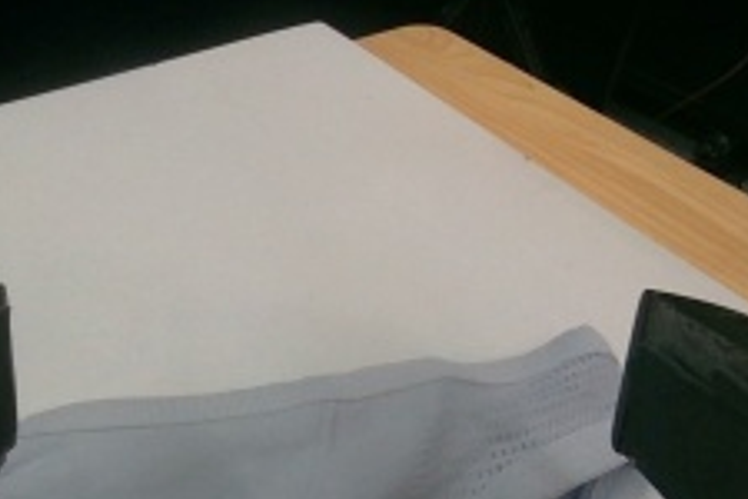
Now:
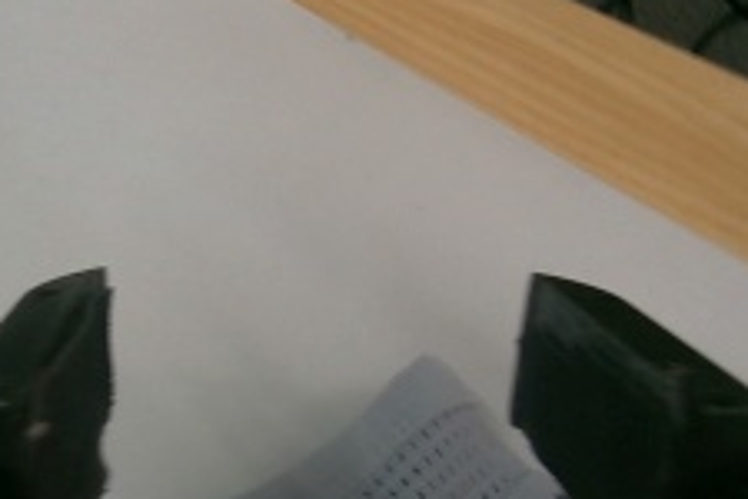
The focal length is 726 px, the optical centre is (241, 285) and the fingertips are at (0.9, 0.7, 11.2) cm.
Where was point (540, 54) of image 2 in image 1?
[667, 198]
